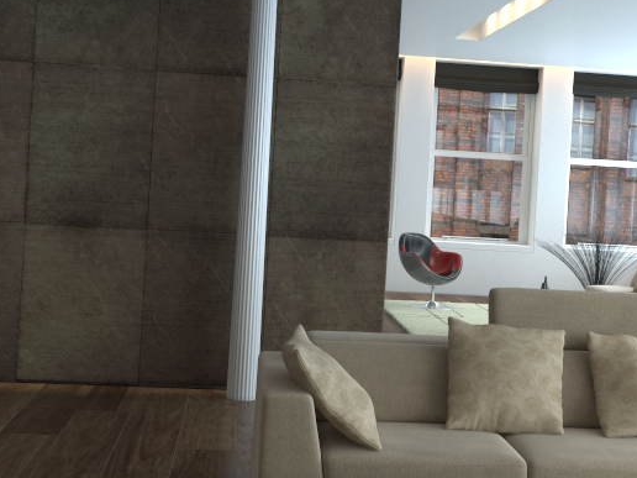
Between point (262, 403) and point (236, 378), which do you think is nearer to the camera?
point (262, 403)

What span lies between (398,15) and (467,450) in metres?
3.63

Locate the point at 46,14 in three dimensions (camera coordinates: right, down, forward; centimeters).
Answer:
(-170, -140, 686)

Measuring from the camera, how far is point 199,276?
7022 mm

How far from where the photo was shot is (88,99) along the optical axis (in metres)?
6.91

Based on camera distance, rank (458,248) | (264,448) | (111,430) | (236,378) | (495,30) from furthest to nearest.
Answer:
(458,248), (495,30), (236,378), (111,430), (264,448)

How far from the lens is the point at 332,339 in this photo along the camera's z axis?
15.7 feet

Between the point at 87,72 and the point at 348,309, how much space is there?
7.34ft

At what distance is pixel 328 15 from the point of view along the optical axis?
22.9ft

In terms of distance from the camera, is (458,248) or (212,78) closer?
(212,78)

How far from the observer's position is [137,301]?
7006 millimetres

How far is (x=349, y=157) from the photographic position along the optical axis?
705 cm

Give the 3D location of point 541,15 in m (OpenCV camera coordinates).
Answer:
(2.04, -2.04, 9.87)

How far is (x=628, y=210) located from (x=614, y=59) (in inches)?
99.8

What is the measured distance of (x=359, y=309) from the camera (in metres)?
7.11

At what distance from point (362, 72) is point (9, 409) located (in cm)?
295

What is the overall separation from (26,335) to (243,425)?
171cm

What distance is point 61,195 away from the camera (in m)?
6.94

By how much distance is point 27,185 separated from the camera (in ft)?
22.7

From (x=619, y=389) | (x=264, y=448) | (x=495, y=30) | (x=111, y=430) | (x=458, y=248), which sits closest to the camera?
(x=264, y=448)

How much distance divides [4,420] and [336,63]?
294cm

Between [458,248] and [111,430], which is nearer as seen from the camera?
[111,430]

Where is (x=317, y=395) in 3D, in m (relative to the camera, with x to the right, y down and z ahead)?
(0.00, 0.58, 4.06)
